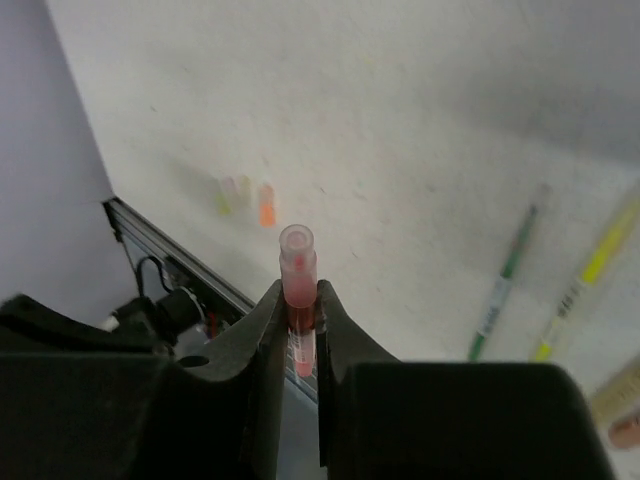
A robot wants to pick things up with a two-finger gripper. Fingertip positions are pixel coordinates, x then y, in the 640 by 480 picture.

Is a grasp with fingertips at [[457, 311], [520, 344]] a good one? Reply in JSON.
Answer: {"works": true}

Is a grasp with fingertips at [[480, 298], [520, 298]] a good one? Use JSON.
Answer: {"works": false, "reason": "slips"}

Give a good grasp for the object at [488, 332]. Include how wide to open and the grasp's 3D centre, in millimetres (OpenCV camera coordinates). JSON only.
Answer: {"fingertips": [[472, 299], [518, 324]], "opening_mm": 30, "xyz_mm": [108, 41, 242]}

